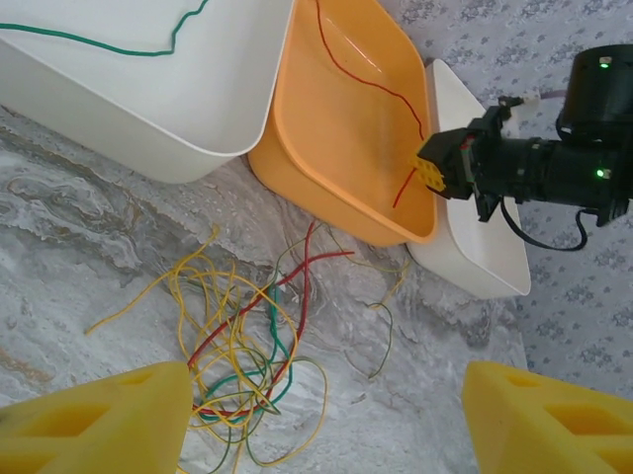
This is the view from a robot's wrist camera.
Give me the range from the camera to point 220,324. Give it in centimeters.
30.6 cm
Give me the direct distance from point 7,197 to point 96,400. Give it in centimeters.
22.6 cm
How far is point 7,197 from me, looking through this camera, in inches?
9.2 in
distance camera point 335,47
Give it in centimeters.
54.9 cm
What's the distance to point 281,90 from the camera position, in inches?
13.0 in
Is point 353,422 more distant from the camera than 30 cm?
Yes
